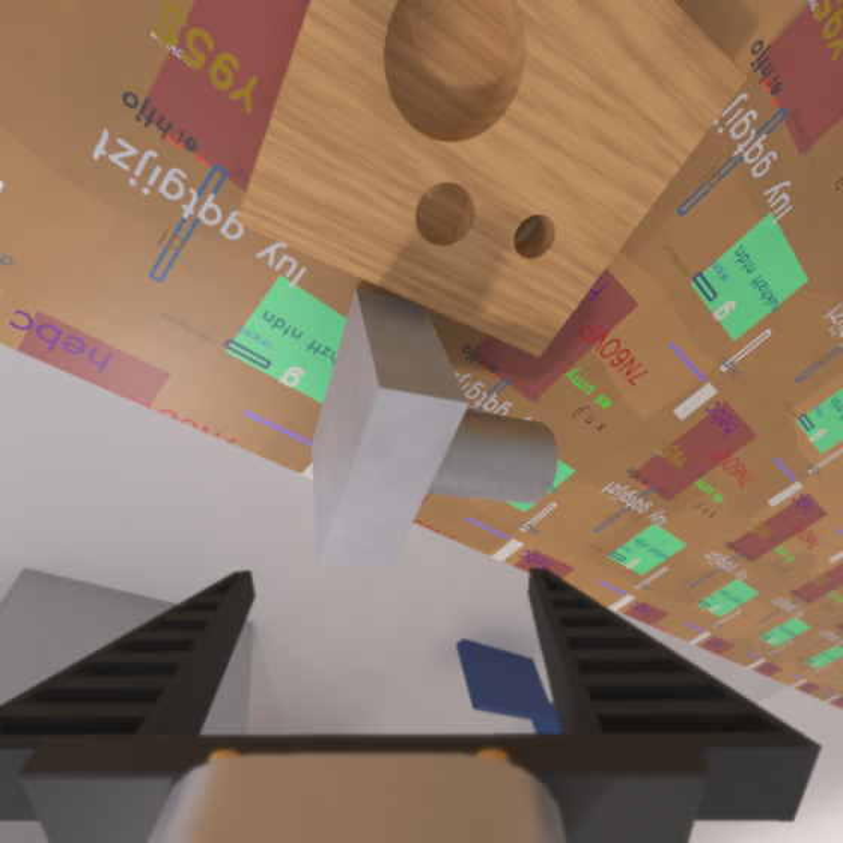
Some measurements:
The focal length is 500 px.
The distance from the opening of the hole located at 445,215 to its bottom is 1.0cm.
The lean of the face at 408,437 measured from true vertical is 90°.
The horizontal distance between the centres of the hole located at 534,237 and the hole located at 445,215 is 3.6cm.
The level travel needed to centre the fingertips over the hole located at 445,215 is 6.1cm.
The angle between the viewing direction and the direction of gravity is 40°.
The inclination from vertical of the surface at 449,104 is 90°.
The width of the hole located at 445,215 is 2.1cm.
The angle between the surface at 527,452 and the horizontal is 50°.
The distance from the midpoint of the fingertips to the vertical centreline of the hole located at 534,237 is 8.2cm.
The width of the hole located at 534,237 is 1.6cm.
